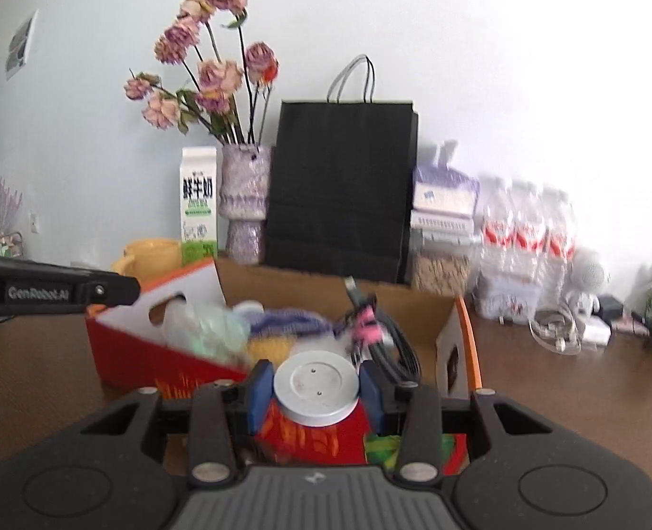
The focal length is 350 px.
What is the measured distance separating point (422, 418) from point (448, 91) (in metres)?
0.662

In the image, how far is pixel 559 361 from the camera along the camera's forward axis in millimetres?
385

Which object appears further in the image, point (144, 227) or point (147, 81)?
point (144, 227)

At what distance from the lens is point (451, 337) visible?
0.348m

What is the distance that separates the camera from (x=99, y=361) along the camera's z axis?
0.269 meters

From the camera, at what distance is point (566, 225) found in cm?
52.5

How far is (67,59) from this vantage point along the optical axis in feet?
3.087

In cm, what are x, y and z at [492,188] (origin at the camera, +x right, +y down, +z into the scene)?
(30.2, -14.2, 58.3)

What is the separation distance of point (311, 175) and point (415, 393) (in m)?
0.559

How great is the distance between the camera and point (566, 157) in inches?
20.87

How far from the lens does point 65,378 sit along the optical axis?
0.270 m

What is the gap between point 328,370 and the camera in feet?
0.459

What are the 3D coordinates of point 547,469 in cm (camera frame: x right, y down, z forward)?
(4.2, 3.7, 4.8)

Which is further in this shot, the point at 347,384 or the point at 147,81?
the point at 147,81

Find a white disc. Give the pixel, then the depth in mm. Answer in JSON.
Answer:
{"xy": [316, 386], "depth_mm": 132}

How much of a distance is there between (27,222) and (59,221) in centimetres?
37.2

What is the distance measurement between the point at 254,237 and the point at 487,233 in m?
0.440
